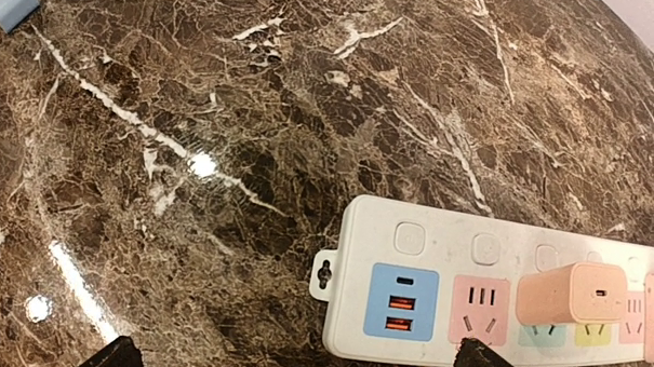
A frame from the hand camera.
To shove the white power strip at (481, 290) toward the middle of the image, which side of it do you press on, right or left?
Right
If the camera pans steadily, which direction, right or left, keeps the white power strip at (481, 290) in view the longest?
Right
